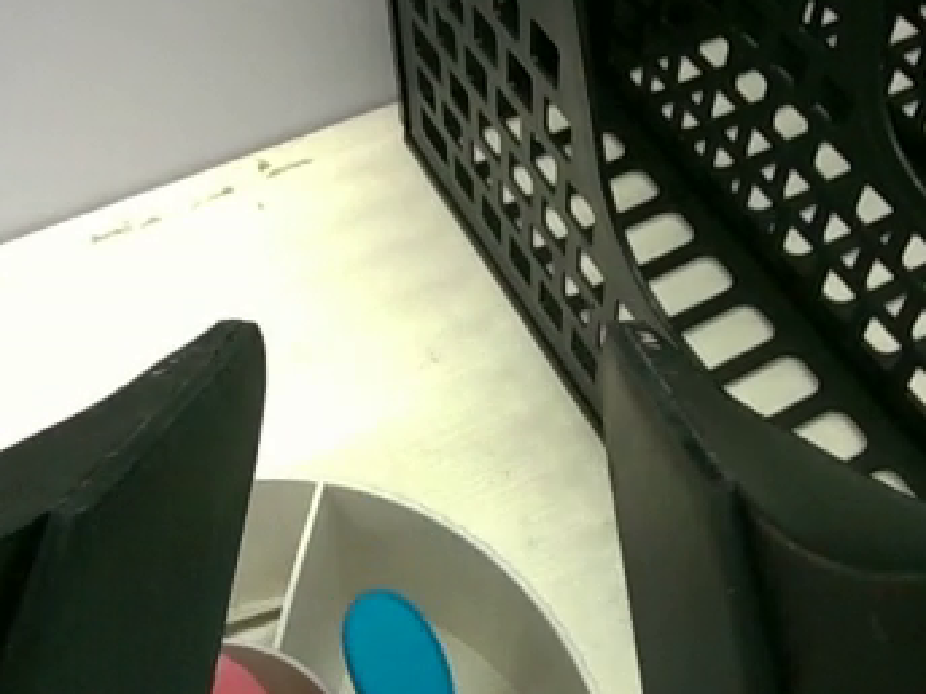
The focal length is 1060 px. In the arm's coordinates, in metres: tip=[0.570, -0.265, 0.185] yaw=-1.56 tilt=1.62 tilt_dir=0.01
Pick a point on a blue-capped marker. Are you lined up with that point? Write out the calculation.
Blue-capped marker: at (394, 654)
Spot straight below the gripper: (462, 617)
Error right in the image ≈ -0.008 m
Error up in the image ≈ -0.026 m
Image right, in the arm's axes = (cos(yaw), sin(yaw)) = (cos(-1.56), sin(-1.56)) = (0.011, -1.000)
Image up, in the arm's axes = (-sin(yaw), cos(yaw)) = (1.000, 0.011)
Move = error right × image right + error up × image up = -0.008 × (0.011, -1.000) + (-0.026) × (1.000, 0.011) = (-0.026, 0.008) m
Goal = tip + move = (0.570, -0.265) + (-0.026, 0.008) = (0.544, -0.257) m
Length of the move = √((-0.026)² + 0.008²) = 0.027 m
Lined up (within 0.02 m)? 0.027 ≥ 0.02, so no
